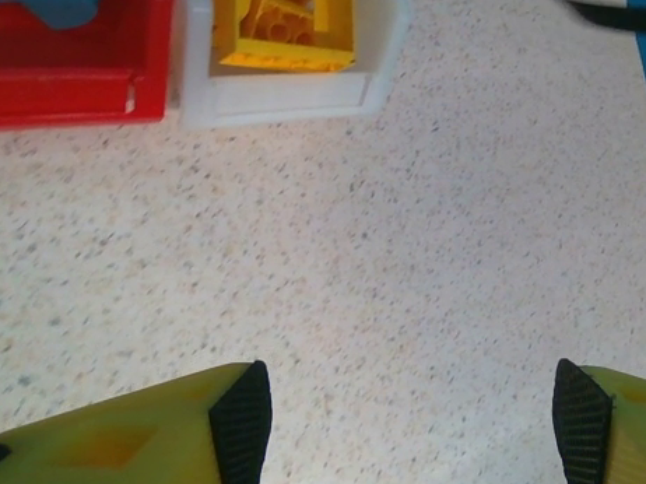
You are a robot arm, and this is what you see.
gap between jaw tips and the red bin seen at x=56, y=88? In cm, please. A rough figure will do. 21 cm
